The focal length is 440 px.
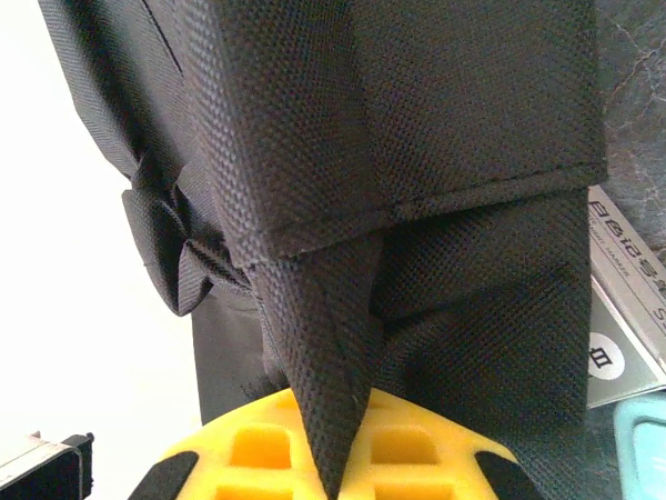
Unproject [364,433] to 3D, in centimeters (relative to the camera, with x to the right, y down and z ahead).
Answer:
(0.5, 2.9, 7.0)

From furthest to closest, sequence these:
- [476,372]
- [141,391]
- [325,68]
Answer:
[141,391] > [476,372] > [325,68]

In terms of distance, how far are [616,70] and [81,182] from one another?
0.602 m

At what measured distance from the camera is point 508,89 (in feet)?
0.238

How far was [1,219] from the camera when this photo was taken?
0.529 metres

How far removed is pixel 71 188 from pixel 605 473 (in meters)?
0.619

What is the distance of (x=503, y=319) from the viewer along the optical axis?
83mm

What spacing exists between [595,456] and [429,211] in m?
0.159

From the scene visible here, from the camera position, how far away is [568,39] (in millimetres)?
71

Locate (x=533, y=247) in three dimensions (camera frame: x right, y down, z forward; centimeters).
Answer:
(3.7, -0.1, 7.9)

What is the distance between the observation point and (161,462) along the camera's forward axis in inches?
2.44

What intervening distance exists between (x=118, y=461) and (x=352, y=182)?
0.683 meters

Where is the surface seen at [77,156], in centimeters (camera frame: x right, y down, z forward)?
(-33.6, -12.3, 56.3)

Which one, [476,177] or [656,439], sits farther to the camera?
[656,439]

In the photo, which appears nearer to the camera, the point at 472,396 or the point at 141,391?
the point at 472,396

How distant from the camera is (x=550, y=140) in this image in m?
0.074

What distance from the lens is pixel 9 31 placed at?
524 millimetres

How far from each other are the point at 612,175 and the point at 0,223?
0.632m

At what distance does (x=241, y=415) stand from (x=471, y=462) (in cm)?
3.8

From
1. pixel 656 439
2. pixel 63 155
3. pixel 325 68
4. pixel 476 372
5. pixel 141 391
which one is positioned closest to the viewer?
pixel 325 68

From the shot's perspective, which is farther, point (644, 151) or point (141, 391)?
point (141, 391)

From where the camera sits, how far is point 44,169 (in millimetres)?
547

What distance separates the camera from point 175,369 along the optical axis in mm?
631
